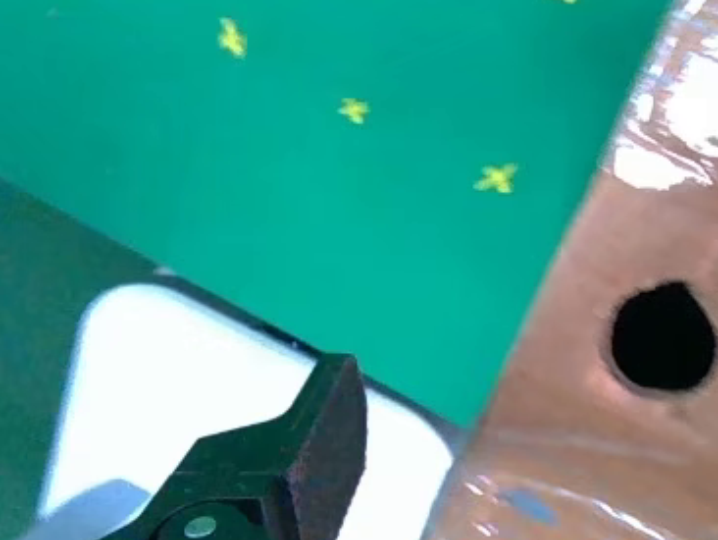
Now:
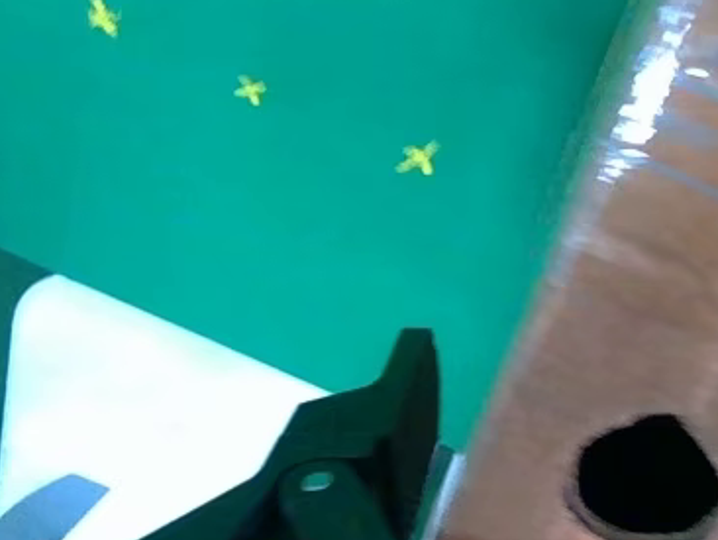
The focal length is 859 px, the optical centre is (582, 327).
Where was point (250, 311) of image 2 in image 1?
[330, 309]
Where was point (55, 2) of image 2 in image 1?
[191, 26]
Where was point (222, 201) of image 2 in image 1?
[318, 207]
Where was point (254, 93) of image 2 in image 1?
[356, 112]
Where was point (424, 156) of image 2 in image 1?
[502, 176]
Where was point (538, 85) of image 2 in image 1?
[609, 118]
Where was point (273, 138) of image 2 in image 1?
[371, 154]
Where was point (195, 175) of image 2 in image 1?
[296, 183]
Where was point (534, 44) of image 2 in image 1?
[609, 81]
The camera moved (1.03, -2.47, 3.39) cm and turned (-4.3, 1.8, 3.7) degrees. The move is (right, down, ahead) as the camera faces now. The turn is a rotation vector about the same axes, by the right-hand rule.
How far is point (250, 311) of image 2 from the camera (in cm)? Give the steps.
Match in image 1: (330, 309)
Lens distortion: small
Corrected for the turn = (330, 309) rotated by (4.3, -1.8, -3.7) degrees = (297, 261)
Parallax in y = 261 - 311 = -50 px
Pixels from centre = 261 - 327 = -66 px
Depth = (focal length * move down - pixels from centre * move ahead) / parallax = (859 * (-2.47) - (-66) * 3.39) / (-50) = (-2121.73 - (-223.74)) / (-50) = -1897.99 / (-50) = 38.0 cm
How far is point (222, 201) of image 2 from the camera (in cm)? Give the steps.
Match in image 1: (318, 207)
Lens distortion: small
Corrected for the turn = (318, 207) rotated by (4.3, -1.8, -3.7) degrees = (275, 158)
Parallax in x = 275 - 222 = 53 px
Pixels from centre = 275 - 582 = -307 px
Depth = (focal length * move right - pixels from centre * move ahead) / parallax = (859 * 1.03 - (-307) * 3.39) / 53 = (884.77 - (-1040.73)) / 53 = 1925.5 / 53 = 36.3 cm
